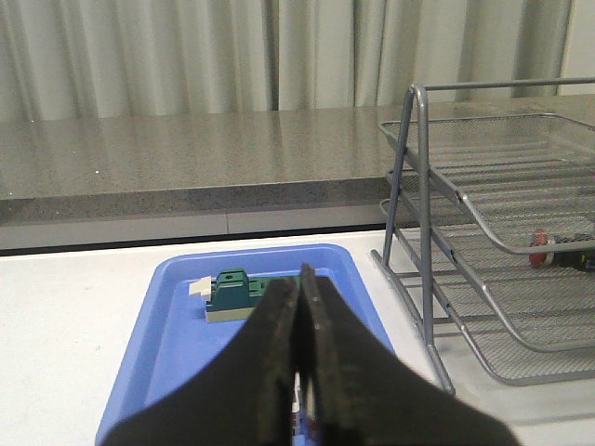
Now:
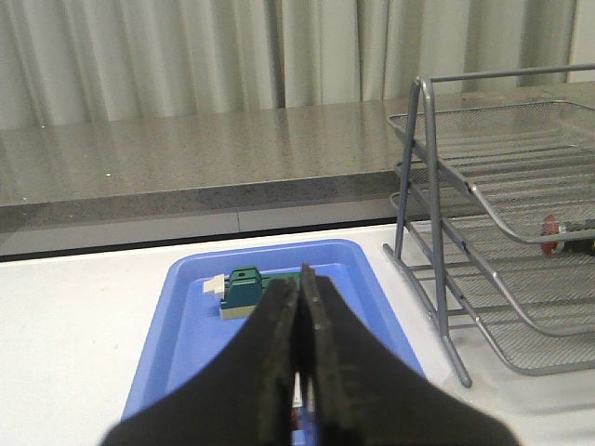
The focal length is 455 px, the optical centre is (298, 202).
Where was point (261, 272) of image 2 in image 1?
[249, 275]
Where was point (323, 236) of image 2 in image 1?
[312, 240]
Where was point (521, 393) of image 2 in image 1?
[504, 403]
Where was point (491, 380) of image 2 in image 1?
[475, 390]
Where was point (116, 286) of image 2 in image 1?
[101, 285]
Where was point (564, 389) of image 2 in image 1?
[547, 401]
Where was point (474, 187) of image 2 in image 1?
[464, 196]
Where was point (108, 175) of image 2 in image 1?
[96, 172]
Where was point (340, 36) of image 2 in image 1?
[335, 41]
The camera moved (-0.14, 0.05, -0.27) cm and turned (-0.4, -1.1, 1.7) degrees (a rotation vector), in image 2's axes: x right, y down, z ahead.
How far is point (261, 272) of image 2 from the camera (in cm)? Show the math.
Same point in image 1: (249, 275)
Lens distortion: small
Corrected for the turn = (249, 275) rotated by (0.4, 1.1, -1.7) degrees = (260, 273)
Shift in x = 260 - 261 = -1 px, too small to triangulate
Depth: about 63.1 cm
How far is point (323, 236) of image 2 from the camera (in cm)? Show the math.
Same point in image 1: (312, 240)
Lens distortion: small
Corrected for the turn = (312, 240) rotated by (0.4, 1.1, -1.7) degrees = (322, 236)
Shift in x = 322 - 323 = -1 px, too small to triangulate
Depth: about 73.2 cm
